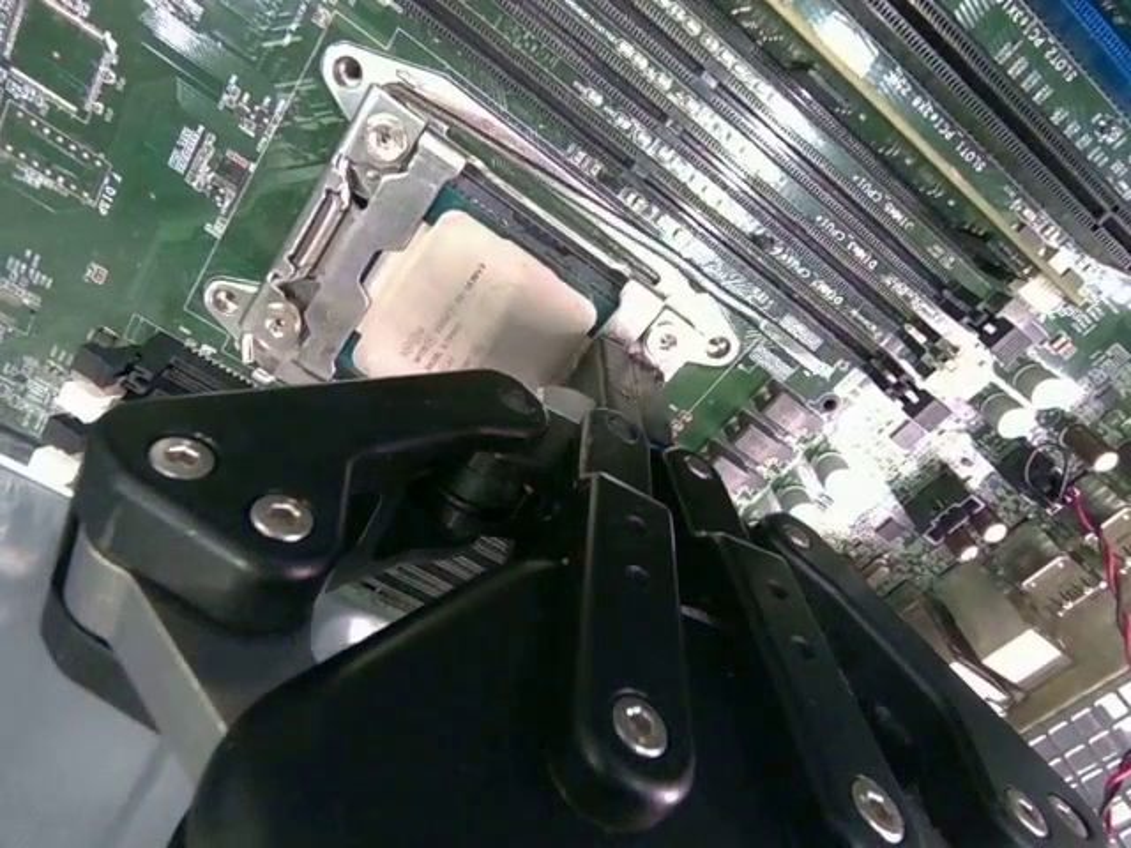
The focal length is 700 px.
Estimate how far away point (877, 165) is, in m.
0.14
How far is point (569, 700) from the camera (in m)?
0.07
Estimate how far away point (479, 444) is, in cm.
10.7
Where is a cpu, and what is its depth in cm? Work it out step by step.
Pixel: (479, 301)
Opposite edges: (384, 277), (564, 379)
Apparent size = √((564 - 384)² + (379 - 277)²) = 207 px
Real size ≈ 4.4 cm
Depth = focal length × real size / apparent size = 700 × 4.4 / 207 = 14.9 cm
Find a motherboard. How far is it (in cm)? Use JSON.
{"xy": [106, 158], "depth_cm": 14.0}
